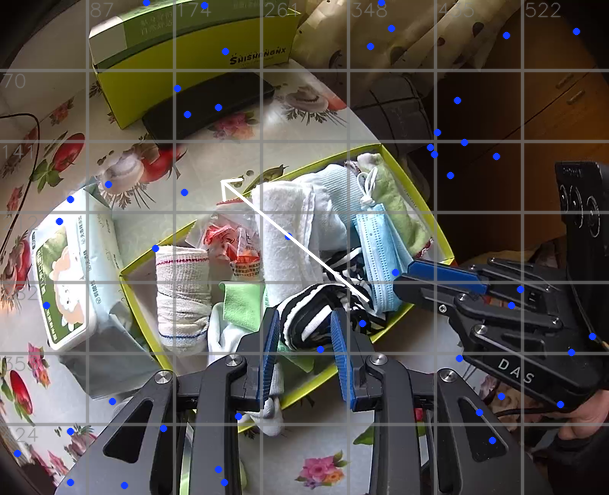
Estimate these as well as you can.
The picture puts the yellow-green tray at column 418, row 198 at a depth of 226 millimeters.
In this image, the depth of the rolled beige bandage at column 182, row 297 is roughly 141 millimeters.
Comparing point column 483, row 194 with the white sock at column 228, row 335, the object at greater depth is point column 483, row 194.
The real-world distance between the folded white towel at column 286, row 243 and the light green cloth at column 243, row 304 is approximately 51 millimeters.
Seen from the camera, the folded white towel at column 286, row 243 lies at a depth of 155 millimeters.
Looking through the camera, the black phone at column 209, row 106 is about 221 millimeters away.
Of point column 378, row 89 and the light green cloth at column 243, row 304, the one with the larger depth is point column 378, row 89.
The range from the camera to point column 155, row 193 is 195 millimeters.
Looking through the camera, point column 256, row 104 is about 247 millimeters away.
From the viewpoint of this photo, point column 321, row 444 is 177 millimeters away.
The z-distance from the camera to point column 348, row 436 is 184 millimeters.
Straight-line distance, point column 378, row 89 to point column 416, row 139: 180 millimeters.
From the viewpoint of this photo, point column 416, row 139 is 557 millimeters away.
